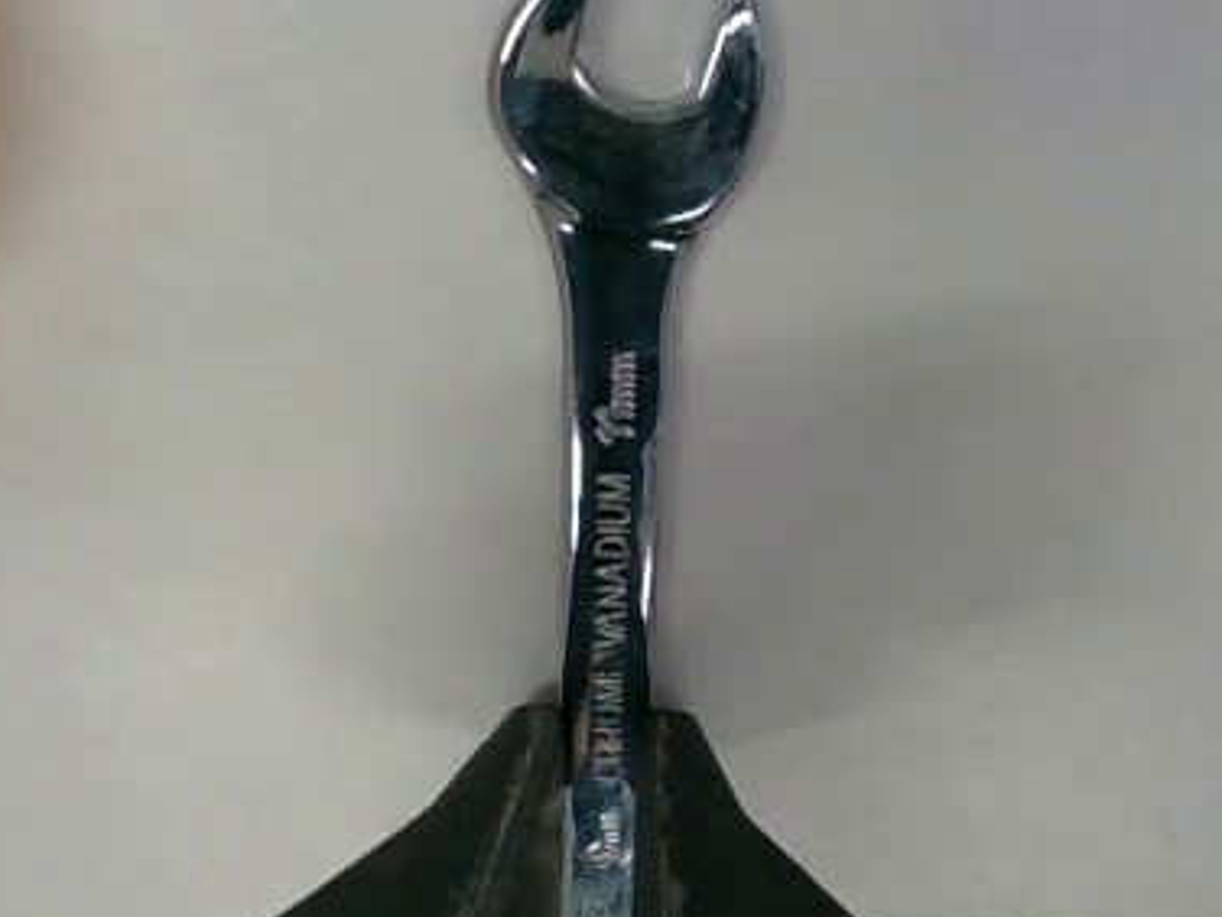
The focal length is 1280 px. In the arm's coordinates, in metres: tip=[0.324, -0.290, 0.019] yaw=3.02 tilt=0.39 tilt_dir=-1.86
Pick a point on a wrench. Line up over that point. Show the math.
Wrench: at (619, 411)
Spot straight below the gripper: (597, 737)
Offset right in the image ≈ 0.003 m
Offset up in the image ≈ 0.042 m
Image right, in the arm's axes = (cos(yaw), sin(yaw)) = (cos(3.02), sin(3.02)) = (-0.993, 0.121)
Image up, in the arm's axes = (-sin(yaw), cos(yaw)) = (-0.121, -0.993)
Move = offset right × image right + offset up × image up = 0.003 × (-0.993, 0.121) + 0.042 × (-0.121, -0.993) = (-0.008, -0.041) m
Goal = tip + move = (0.324, -0.290) + (-0.008, -0.041) = (0.316, -0.331) m
Length of the move = √((-0.008)² + (-0.041)²) = 0.042 m
Already lined up (within 0.02 m)? 0.042 ≥ 0.02, so no
